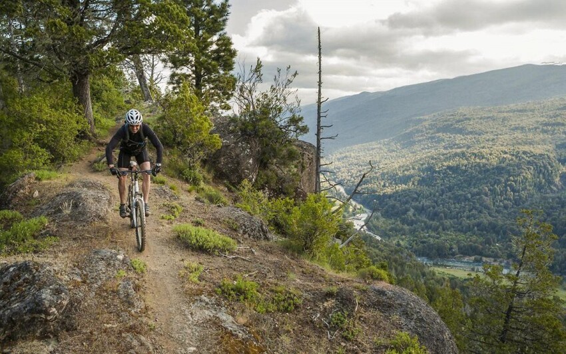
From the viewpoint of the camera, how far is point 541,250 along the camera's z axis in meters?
24.5

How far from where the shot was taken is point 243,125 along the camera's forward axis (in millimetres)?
21891

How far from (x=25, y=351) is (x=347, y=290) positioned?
6155mm

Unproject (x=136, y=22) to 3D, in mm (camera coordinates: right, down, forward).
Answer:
(-6746, -7097, 14914)

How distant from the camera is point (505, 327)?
82.3 ft

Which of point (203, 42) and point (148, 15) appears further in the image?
point (203, 42)

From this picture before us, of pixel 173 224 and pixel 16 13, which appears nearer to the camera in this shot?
pixel 173 224

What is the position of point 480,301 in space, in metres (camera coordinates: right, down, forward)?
(15.94, 10.05, 26.20)

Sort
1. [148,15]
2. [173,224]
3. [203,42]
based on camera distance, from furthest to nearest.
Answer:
[203,42], [148,15], [173,224]

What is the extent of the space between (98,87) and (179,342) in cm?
2244

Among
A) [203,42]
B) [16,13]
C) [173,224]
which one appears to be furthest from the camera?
[203,42]

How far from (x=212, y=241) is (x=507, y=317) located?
87.3 ft

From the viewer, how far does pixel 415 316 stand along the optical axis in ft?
25.5

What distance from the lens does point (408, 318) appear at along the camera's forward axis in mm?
7625

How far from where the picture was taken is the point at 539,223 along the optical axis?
24.0m

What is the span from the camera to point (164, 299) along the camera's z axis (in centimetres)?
626

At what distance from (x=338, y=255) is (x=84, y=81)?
15090mm

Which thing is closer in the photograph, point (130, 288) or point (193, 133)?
point (130, 288)

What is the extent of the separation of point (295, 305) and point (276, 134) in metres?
16.6

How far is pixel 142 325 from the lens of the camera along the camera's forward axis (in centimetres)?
533

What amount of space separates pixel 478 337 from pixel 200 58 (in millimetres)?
34194

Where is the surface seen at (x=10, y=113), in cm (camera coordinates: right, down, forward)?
(-1174, -276, 1401)

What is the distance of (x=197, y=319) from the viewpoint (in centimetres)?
589
